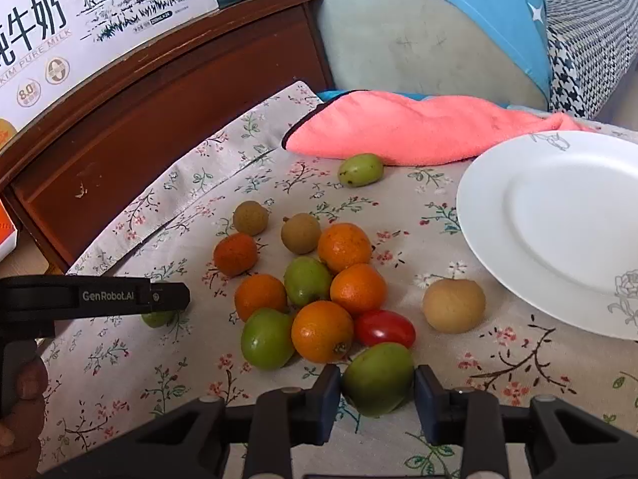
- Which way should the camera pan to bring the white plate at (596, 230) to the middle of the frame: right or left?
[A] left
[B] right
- [B]
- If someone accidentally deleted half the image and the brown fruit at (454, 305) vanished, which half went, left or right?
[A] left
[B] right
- [B]
